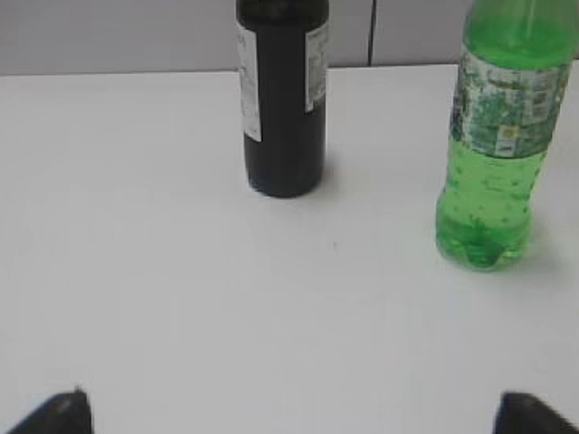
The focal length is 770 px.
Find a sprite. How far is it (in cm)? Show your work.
Pixel: (499, 96)
Opposite edges: (459, 69), (566, 86)
Apparent size = √((566 - 459)² + (86 - 69)²) = 108 px
Actual size ≈ 5.7 cm
Depth = focal length × actual size / apparent size = 770 × 5.7 / 108 = 40.6 cm
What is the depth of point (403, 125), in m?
0.614
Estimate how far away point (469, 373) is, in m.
0.425
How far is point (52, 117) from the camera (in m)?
0.617
